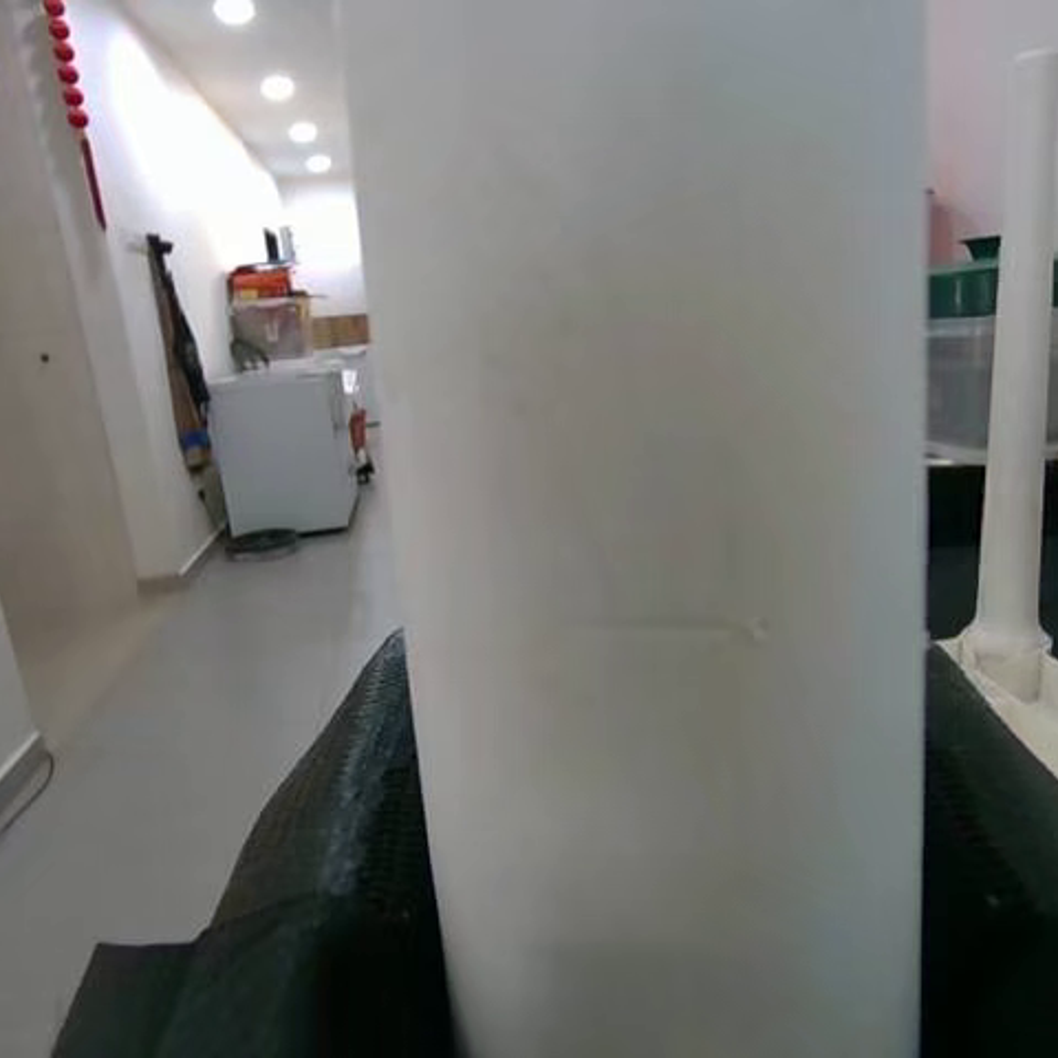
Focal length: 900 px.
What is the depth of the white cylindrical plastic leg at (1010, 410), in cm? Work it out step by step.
Physical span ≈ 41.8 cm
Endpoints: (1005, 688), (1018, 60)
Apparent span = √((1018 - 1005)² + (688 - 60)²) = 628 px
Distance = focal length × physical span / apparent span = 900 × 41.8 / 628 = 59.9 cm
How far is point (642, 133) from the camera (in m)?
0.07
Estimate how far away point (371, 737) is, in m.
0.07
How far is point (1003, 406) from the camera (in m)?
0.64
